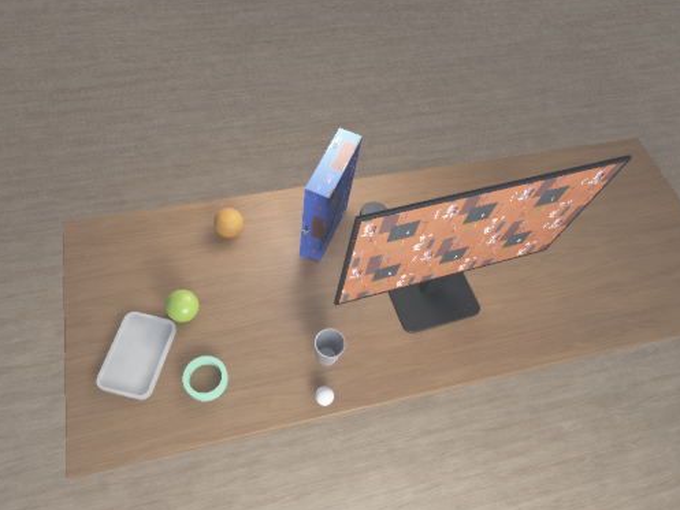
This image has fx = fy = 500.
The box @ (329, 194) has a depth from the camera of 109 centimeters.
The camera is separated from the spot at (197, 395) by 110 centimeters.
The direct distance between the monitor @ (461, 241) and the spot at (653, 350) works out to 152 centimeters.
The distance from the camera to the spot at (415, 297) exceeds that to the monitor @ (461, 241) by 24 centimeters.
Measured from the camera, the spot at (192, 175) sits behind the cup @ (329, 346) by 107 centimeters.
